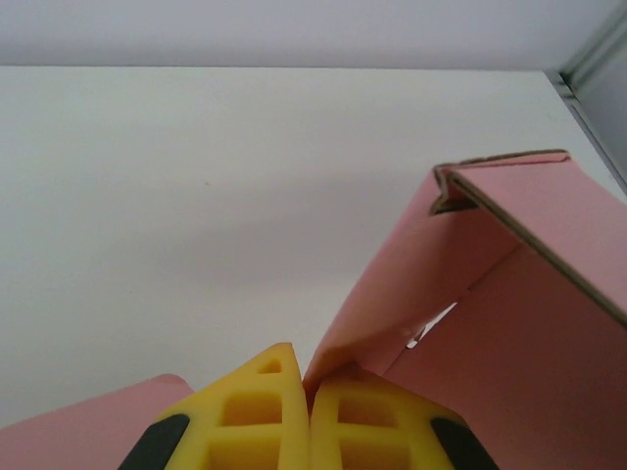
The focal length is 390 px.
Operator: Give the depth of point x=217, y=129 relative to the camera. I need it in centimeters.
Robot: 40.7
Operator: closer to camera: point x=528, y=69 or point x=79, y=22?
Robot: point x=79, y=22
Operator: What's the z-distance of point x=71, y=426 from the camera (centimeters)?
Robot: 26.6
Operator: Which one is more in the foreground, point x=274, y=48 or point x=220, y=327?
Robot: point x=220, y=327
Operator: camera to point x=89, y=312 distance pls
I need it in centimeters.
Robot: 30.3
